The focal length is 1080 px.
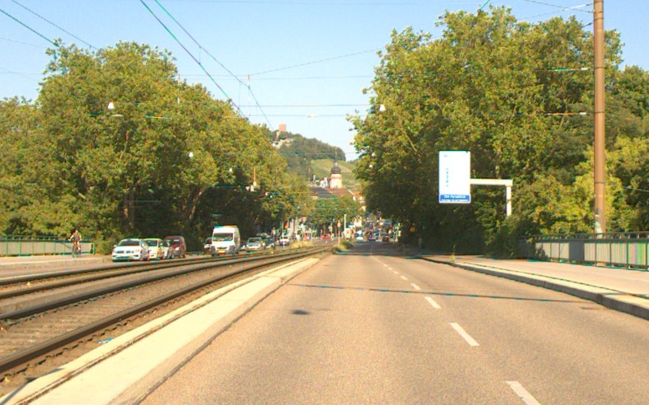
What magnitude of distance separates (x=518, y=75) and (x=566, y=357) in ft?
189

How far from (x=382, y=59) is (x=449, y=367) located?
202 feet

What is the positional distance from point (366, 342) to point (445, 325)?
8.74ft

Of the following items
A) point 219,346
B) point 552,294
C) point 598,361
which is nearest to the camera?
point 598,361

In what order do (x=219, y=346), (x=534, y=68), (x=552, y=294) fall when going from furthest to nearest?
(x=534, y=68) > (x=552, y=294) > (x=219, y=346)

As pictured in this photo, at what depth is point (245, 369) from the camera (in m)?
10.6

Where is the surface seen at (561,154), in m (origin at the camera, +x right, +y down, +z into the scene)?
(15.32, -2.96, 69.15)

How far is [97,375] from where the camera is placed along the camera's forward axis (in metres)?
8.96

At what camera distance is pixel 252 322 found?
50.8 ft

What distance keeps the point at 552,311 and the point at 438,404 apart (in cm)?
998

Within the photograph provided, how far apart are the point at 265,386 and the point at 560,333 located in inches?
241

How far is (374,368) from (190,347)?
6.78ft

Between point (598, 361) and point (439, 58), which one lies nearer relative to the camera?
point (598, 361)

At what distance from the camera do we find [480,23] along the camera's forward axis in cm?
6865

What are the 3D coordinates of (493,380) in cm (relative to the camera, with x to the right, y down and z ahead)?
(159, 160, 1008)

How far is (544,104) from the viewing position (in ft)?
241

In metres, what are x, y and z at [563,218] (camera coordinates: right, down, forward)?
(12.11, 0.76, 54.37)

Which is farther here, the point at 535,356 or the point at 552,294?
the point at 552,294

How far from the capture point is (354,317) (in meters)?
16.5

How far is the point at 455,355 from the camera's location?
12.0 m

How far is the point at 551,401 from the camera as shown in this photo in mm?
8835

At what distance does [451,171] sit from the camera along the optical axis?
6770 cm

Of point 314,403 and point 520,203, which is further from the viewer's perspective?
point 520,203
